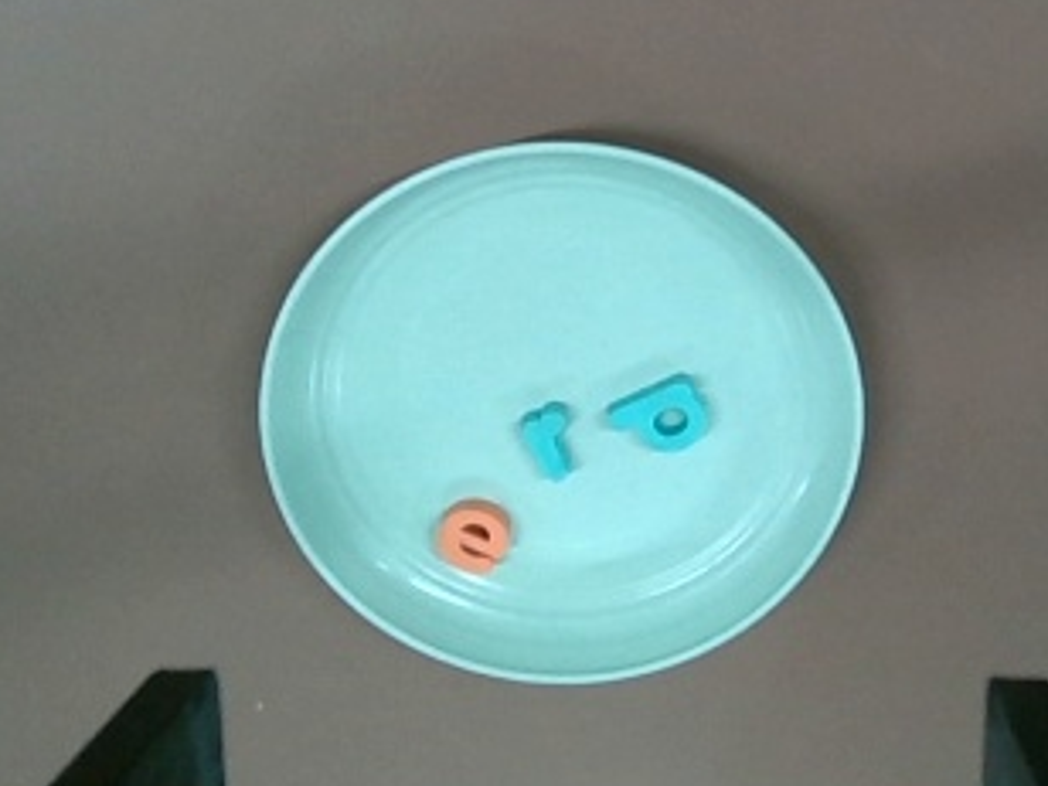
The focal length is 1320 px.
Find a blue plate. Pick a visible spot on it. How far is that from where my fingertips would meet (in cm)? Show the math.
Where the fingertips would meet: at (616, 709), depth ≈ 16.4 cm
Blue plate: at (576, 341), depth ≈ 44.8 cm
Forward = object depth - fingertip depth = 44.8 - 16.4 = 28.4 cm
Right of the fingertips ≈ -3.2 cm
Down from the fingertips ≈ -2.2 cm
Distance = √(forward² + right² + down²) = √(28.4² + (-3.2)² + (-2.2)²) = 28.7 cm
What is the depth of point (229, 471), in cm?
46.1
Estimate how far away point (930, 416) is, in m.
0.47
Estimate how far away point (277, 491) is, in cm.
43.7
